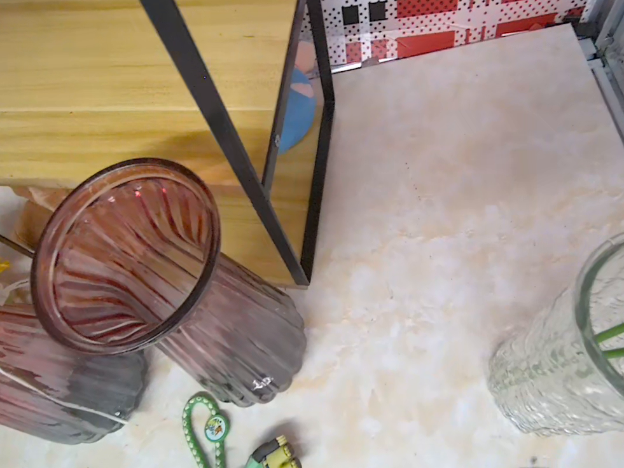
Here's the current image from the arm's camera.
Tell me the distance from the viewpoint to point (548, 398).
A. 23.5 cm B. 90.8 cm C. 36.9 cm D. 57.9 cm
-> A
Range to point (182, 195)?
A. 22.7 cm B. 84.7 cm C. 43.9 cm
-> A
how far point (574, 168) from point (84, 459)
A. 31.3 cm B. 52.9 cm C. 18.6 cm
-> B
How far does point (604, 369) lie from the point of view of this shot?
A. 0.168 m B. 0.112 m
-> A
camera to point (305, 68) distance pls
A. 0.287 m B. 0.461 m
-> B
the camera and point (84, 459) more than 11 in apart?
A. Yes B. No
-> A
